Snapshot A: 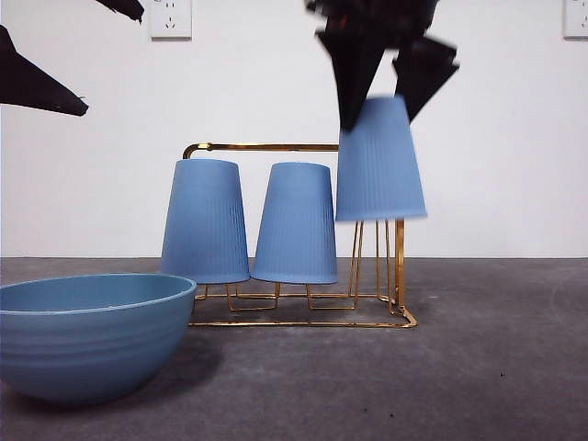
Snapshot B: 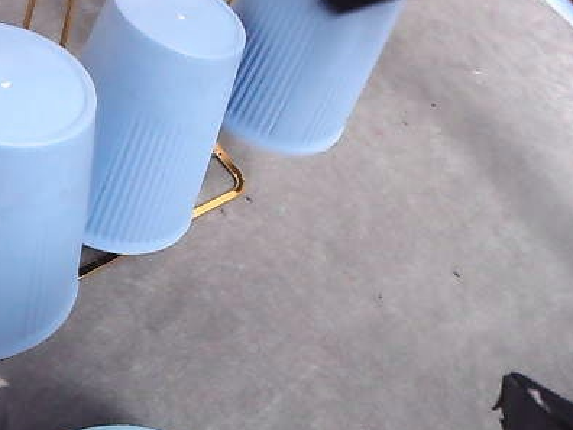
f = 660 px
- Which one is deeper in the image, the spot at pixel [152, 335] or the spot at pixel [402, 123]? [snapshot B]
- the spot at pixel [402, 123]
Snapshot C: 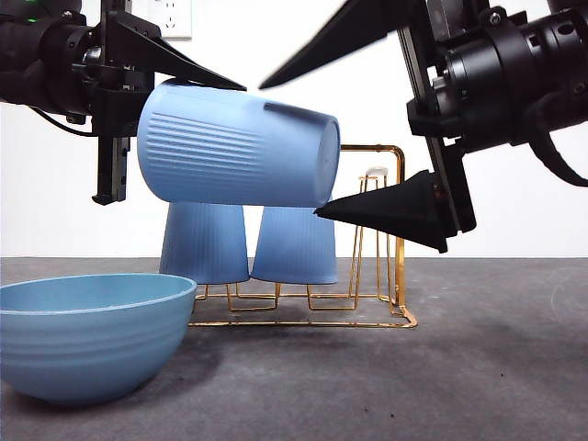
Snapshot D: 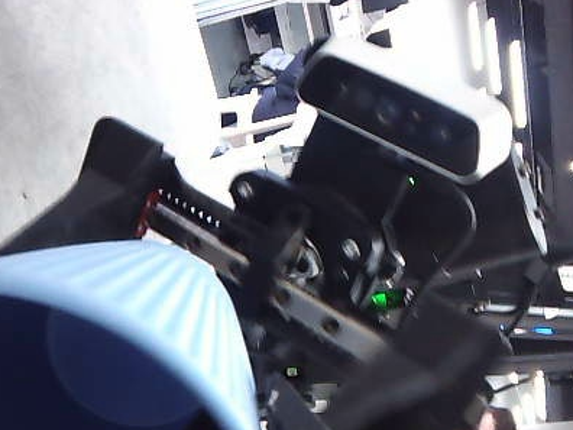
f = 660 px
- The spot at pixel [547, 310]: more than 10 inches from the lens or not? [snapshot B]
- yes
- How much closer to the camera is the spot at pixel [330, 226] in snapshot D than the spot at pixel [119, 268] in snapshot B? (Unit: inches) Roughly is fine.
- 5 inches
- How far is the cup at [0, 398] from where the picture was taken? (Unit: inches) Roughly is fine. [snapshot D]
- roughly 5 inches
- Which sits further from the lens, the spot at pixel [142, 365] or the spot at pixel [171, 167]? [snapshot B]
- the spot at pixel [142, 365]
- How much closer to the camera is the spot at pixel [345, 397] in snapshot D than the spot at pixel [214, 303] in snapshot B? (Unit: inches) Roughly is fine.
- 8 inches
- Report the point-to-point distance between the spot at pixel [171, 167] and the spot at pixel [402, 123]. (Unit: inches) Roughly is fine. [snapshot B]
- roughly 13 inches
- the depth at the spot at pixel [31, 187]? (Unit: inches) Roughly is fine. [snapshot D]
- roughly 16 inches
